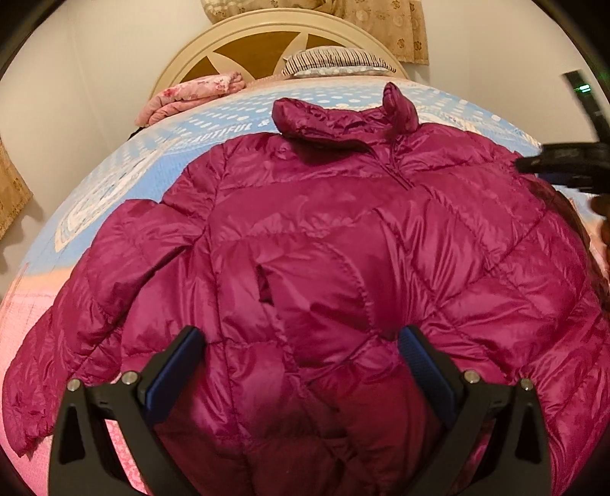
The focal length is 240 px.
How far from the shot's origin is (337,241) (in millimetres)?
121

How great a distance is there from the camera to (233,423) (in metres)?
0.075

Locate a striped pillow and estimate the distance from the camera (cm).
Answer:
(336, 61), 88.8 cm

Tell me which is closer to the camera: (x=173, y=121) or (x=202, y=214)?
(x=202, y=214)

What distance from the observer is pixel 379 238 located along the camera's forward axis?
0.393 ft

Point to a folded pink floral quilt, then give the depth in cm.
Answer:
(190, 95), 79.2 cm

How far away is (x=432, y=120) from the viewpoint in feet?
1.022

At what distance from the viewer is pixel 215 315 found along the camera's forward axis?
0.106 meters

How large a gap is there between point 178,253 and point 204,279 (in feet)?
0.103

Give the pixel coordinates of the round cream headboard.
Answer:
[266,41]

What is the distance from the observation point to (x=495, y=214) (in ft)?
0.423

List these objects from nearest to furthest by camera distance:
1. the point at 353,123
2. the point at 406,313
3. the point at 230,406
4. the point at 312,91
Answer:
the point at 230,406
the point at 406,313
the point at 353,123
the point at 312,91

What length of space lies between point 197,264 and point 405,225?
12.4 cm

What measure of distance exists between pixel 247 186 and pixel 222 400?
159 millimetres

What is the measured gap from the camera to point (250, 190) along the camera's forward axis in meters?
0.177

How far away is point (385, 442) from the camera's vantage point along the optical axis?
0.204 feet

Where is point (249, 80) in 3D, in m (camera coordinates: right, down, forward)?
(-0.312, -1.153, 1.156)

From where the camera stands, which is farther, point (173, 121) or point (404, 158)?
point (173, 121)

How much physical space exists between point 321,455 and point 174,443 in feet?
0.203

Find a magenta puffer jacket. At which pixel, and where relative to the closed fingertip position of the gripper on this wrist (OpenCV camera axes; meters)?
[343,248], offset (0.023, -0.040, -0.014)

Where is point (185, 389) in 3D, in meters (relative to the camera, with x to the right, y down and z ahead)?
(-0.049, 0.057, 0.082)
